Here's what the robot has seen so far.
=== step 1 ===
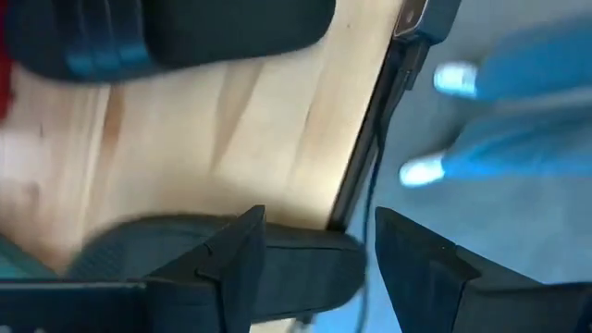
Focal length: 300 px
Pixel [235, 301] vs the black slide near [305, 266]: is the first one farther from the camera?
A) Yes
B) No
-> B) No
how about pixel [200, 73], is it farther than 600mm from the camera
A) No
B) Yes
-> A) No
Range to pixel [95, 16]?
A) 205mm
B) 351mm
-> A) 205mm
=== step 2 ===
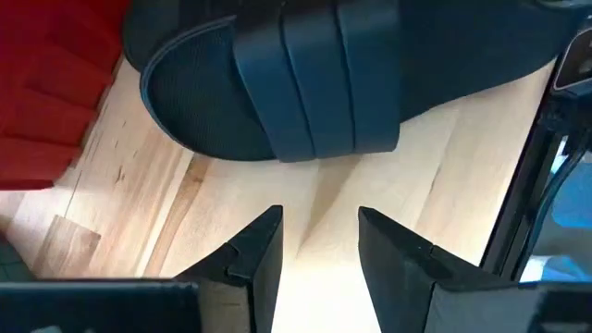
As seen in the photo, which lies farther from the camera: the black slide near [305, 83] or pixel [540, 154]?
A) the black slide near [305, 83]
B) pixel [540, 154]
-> B) pixel [540, 154]
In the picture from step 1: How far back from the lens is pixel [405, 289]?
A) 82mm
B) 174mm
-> A) 82mm
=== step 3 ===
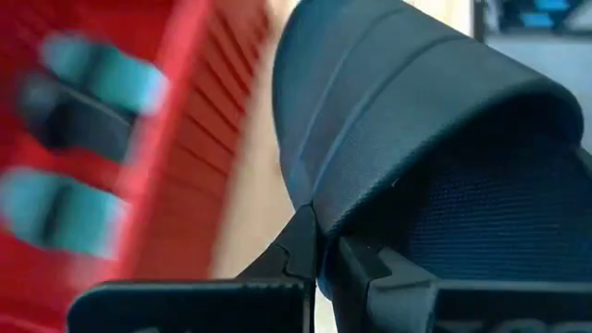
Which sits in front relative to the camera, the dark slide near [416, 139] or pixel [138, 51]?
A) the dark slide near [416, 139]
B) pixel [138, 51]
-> A) the dark slide near [416, 139]
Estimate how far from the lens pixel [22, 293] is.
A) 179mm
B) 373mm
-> B) 373mm
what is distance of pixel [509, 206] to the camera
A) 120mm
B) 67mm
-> A) 120mm
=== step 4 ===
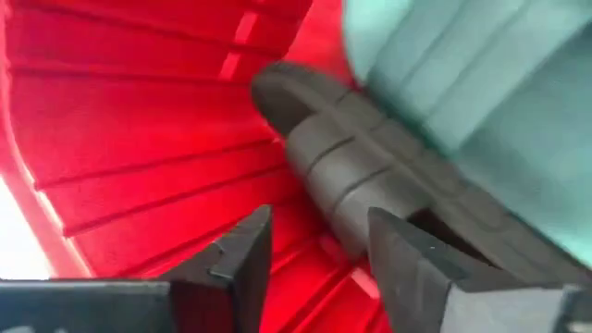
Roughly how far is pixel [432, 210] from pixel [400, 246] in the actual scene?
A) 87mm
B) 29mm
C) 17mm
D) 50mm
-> D) 50mm
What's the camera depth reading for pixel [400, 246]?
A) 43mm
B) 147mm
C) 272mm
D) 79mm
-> D) 79mm
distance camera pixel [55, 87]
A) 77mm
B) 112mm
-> B) 112mm
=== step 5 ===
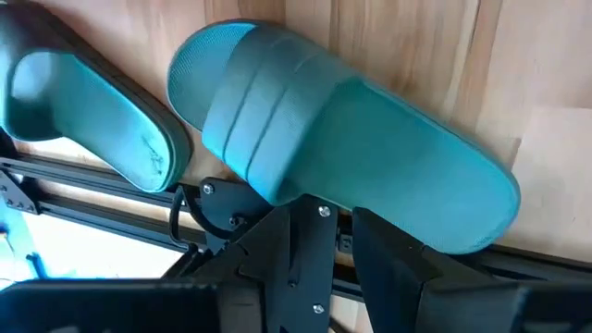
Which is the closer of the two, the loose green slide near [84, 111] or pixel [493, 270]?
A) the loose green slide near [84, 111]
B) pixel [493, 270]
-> B) pixel [493, 270]
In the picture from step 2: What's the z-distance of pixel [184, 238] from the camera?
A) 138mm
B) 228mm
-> B) 228mm
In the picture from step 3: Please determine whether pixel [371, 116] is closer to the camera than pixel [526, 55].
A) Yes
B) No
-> A) Yes
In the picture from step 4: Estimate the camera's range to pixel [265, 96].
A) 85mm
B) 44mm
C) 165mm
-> C) 165mm
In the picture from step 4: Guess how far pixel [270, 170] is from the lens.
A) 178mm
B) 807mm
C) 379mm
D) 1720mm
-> A) 178mm
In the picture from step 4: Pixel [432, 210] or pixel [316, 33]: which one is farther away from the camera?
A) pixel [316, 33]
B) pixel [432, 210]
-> A) pixel [316, 33]
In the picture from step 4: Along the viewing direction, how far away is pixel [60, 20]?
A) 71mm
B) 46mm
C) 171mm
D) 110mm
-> D) 110mm
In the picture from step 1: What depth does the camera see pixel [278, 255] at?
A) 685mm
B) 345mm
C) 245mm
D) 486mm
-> C) 245mm
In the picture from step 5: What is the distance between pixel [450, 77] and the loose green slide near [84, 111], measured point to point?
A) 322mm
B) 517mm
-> A) 322mm
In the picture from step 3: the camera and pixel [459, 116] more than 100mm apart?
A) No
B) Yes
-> A) No
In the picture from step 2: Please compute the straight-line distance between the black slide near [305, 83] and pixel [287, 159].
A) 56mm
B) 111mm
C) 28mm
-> A) 56mm
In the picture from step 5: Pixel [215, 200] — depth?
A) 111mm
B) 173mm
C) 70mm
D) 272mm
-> D) 272mm
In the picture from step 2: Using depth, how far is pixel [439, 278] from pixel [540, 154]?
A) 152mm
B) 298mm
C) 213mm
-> C) 213mm
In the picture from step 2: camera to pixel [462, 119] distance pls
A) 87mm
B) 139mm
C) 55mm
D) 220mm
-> D) 220mm
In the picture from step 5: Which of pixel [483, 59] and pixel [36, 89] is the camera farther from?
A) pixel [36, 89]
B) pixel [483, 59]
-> A) pixel [36, 89]
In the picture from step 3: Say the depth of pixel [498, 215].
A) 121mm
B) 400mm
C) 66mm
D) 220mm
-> A) 121mm
